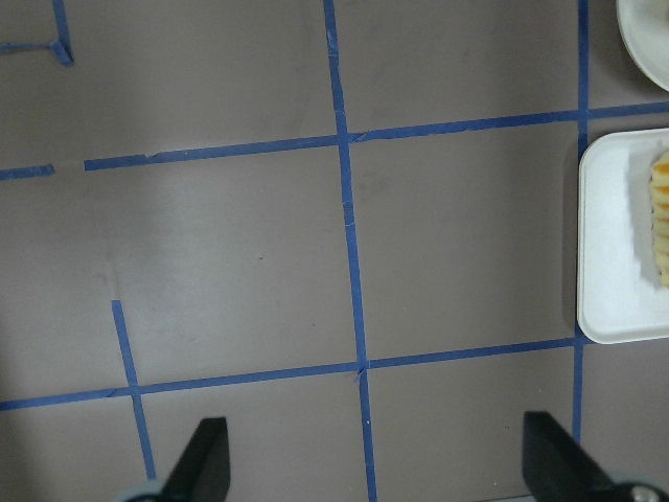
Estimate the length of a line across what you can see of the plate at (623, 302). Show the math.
True span: about 22.3 cm
Opposite edges: (623, 133), (623, 341)
Apparent span = 341 - 133 = 208 px
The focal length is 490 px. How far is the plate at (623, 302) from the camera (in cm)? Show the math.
Depth = focal length * true span / apparent span = 490 * 22.3 / 208 = 52.5 cm
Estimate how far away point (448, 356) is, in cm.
53.0
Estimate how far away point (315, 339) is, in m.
0.518
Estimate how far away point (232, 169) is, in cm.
47.5
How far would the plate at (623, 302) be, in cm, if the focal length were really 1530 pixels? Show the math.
Depth = focal length * true span / apparent span = 1530 * 22.3 / 208 = 164.0 cm
